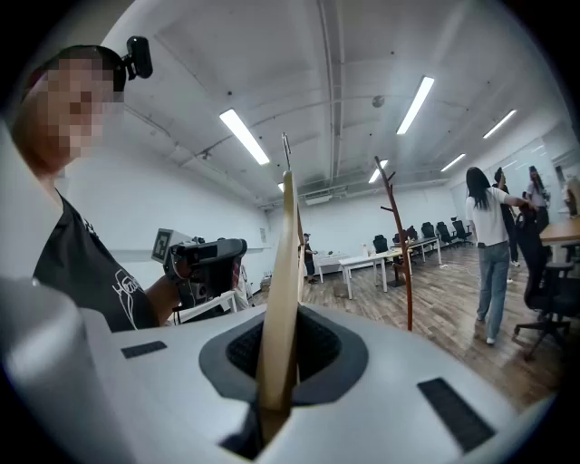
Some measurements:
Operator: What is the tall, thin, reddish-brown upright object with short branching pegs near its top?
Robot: It looks like a wooden coat rack.
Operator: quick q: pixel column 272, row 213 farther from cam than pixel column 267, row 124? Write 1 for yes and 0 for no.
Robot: 1
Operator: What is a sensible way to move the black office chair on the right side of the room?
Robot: Hold it by the backrest and roll it slowly on its wheels, keeping clear of people nearby.
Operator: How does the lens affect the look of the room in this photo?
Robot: The wide fisheye lens bends straight lines and leaves dark, rounded corners around the view.
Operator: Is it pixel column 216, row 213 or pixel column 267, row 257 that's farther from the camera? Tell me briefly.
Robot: Pixel column 267, row 257 is further.
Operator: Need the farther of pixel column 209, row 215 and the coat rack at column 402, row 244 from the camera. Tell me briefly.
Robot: Pixel column 209, row 215 is further away.
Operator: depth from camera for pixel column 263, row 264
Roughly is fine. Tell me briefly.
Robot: Maybe 4.7 m.
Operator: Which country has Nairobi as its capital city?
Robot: Kenya
